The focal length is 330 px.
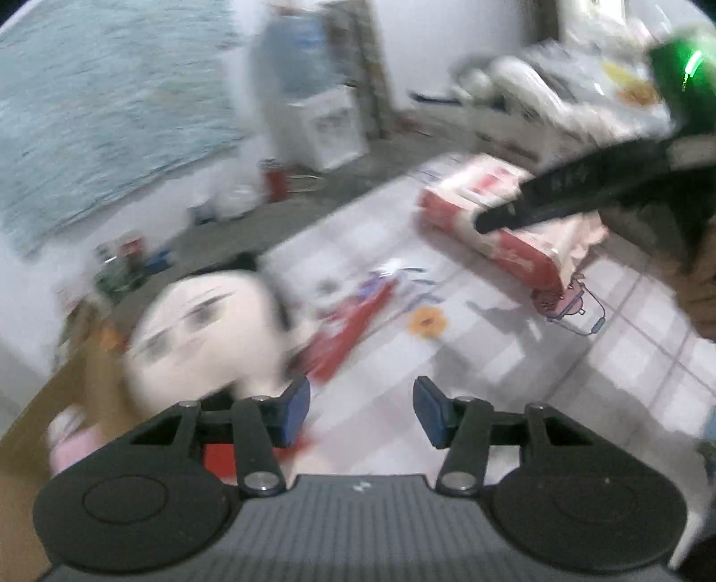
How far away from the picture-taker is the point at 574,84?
380 mm

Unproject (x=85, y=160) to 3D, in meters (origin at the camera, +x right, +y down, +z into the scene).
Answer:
(-1.148, -0.622, 0.985)

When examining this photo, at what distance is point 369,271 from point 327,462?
0.188 metres

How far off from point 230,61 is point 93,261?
3.574ft

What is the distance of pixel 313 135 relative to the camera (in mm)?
1366

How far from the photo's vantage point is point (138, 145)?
111.8 cm

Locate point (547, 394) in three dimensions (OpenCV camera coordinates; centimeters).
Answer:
(14.6, 6.7, 22.9)

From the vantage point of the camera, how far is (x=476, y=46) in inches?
65.52

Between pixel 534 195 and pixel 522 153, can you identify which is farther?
pixel 522 153

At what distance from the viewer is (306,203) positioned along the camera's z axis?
137.9 cm

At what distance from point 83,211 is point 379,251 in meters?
1.455

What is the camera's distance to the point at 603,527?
39 millimetres

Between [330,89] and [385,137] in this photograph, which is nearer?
[330,89]

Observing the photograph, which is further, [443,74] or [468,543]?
[443,74]

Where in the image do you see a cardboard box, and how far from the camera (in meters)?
(76,394), 0.251 meters

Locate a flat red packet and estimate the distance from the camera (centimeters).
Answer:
(354, 327), 30.2 centimeters

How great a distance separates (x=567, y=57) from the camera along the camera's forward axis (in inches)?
16.65

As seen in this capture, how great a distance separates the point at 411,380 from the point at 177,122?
1508mm

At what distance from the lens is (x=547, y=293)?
0.932 feet
